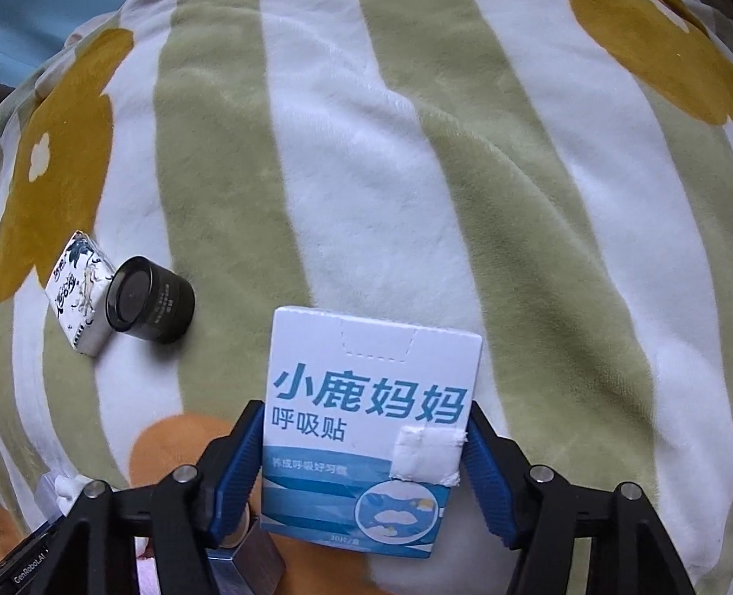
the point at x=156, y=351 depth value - 14cm
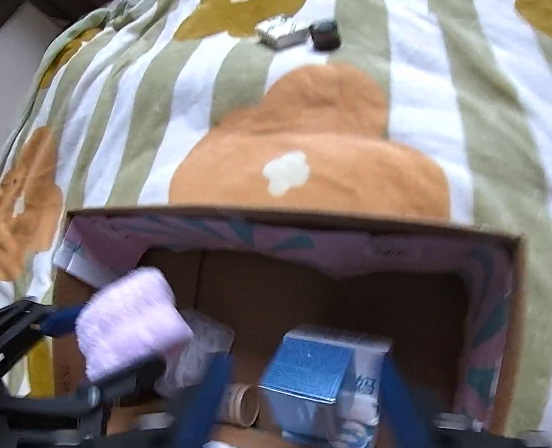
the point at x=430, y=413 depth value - 7cm
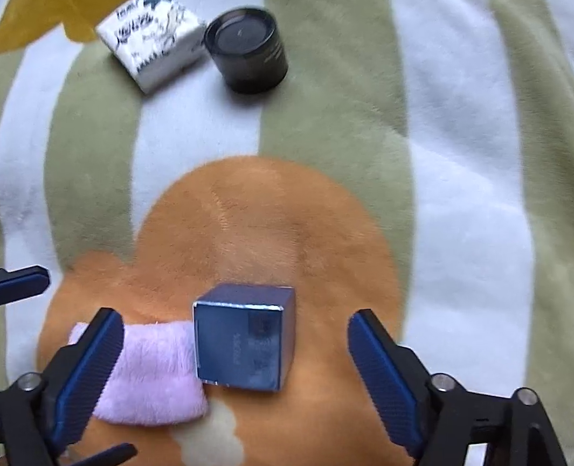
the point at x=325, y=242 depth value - 15cm
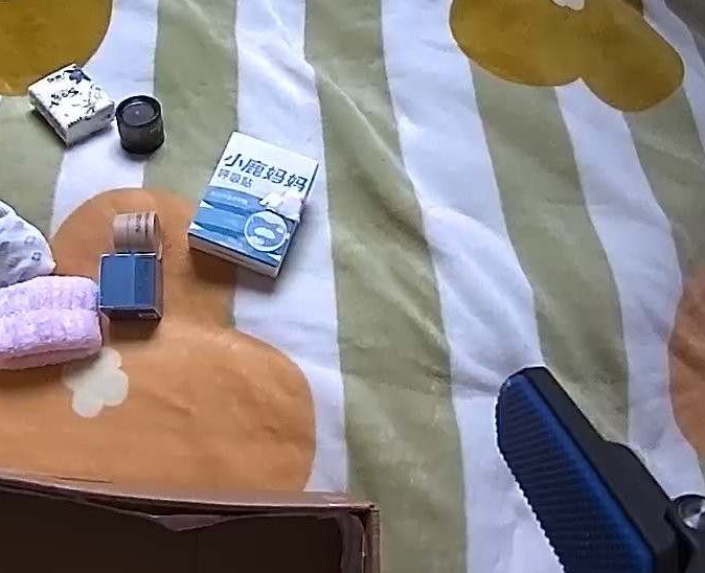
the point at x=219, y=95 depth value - 49cm
